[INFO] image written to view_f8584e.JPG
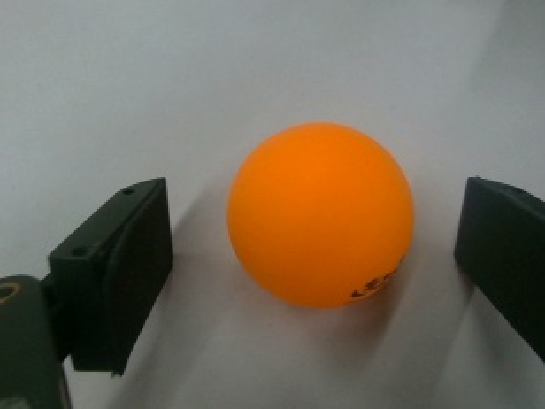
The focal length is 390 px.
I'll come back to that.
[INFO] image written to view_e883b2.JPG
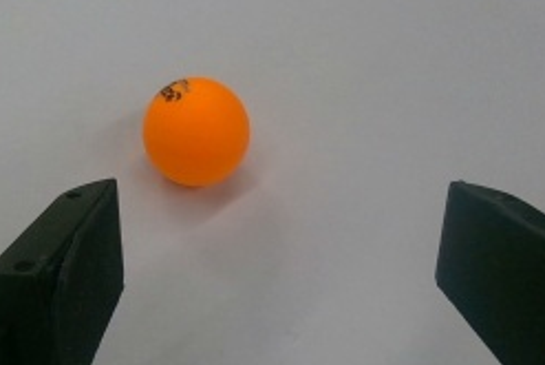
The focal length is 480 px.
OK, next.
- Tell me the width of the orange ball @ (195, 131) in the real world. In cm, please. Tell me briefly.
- That'd be about 3.9cm.
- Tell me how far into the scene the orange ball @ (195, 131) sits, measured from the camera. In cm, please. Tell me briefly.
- The orange ball @ (195, 131) sits about 16.6cm away.
